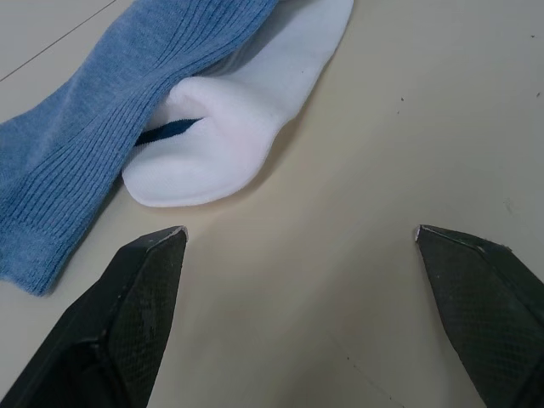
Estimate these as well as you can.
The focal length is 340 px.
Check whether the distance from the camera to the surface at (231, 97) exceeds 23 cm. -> no
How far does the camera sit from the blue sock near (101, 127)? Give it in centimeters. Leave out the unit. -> 13.5
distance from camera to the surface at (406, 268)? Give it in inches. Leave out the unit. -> 3.8
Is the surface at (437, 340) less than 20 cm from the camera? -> yes
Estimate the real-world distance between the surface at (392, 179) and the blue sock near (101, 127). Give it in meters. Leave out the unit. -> 0.114
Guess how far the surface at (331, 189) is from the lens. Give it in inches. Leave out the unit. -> 4.5
